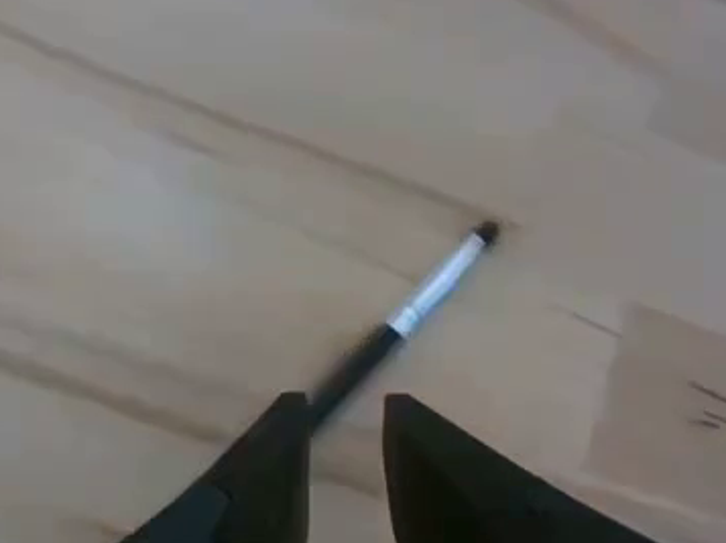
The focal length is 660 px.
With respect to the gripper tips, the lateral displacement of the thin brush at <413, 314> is 20 mm to the right.
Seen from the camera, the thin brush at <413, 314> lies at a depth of 155 mm.
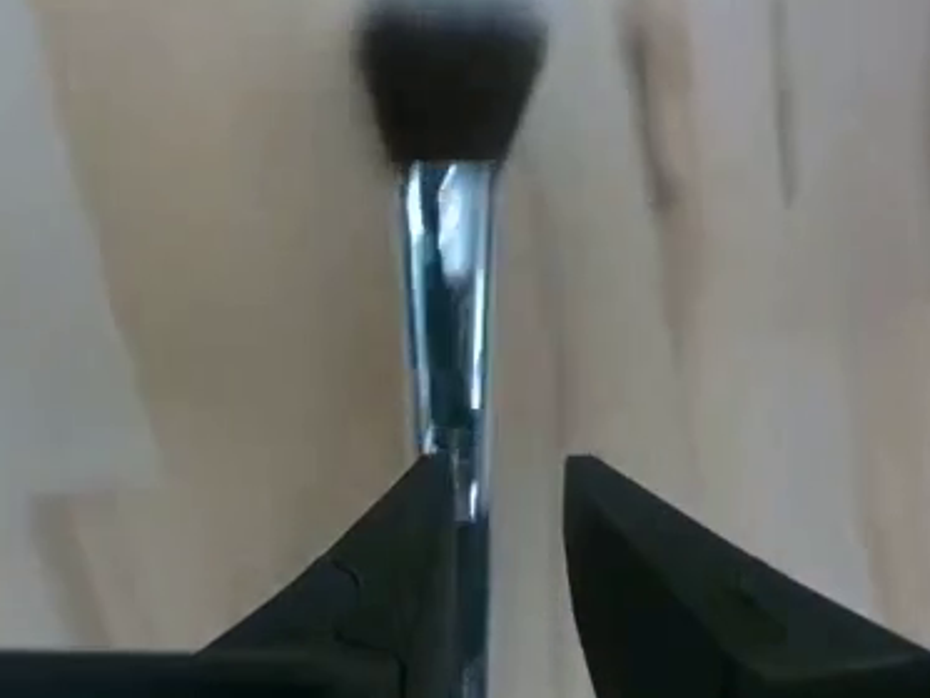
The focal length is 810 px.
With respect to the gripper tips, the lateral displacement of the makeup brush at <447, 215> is 8 mm to the left.
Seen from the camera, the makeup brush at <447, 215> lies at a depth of 112 mm.
